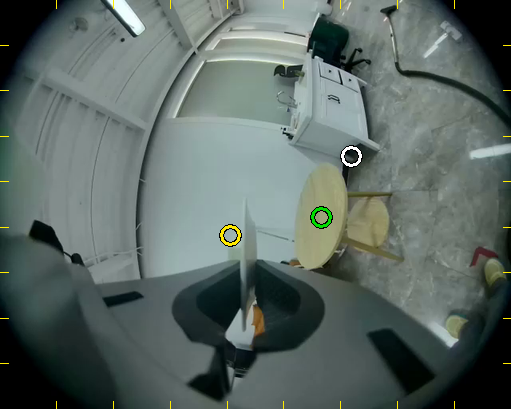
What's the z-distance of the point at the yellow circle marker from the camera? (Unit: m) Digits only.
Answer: 1.29
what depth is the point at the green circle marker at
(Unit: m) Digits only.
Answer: 0.52
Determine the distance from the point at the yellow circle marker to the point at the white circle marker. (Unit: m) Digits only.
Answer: 1.66
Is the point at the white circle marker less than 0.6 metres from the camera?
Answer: No.
